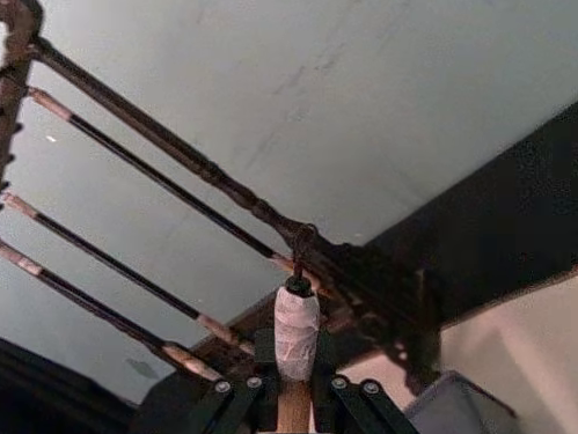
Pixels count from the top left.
From this vantage point, how far off is pixel (353, 85)? Reply in plain English. The range from the camera to pixel (353, 85) is 39.8 cm.
From this vantage point, how far off is the brush seen at (297, 337)? Reply in plain English. The range from the camera to the brush seen at (297, 337) is 14.0 cm.
From this vantage point, how far off is pixel (285, 387)? Reply in plain English. The range from the camera to pixel (285, 387) is 14.7 cm.
